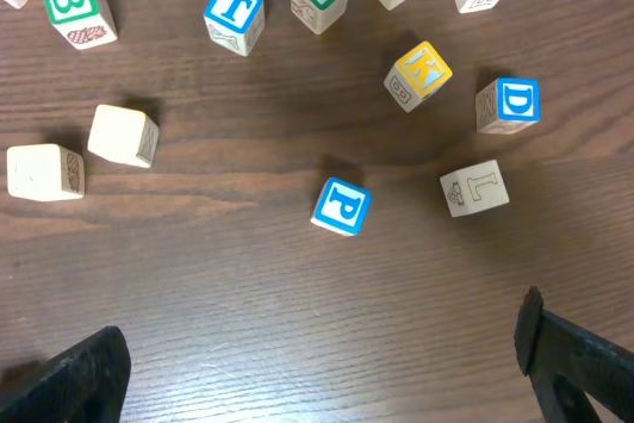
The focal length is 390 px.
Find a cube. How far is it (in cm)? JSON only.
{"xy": [45, 167], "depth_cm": 23.1}
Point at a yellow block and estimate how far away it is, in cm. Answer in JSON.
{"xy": [427, 72], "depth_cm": 26.2}
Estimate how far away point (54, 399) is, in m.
0.07
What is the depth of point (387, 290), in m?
0.28
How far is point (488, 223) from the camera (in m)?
0.29
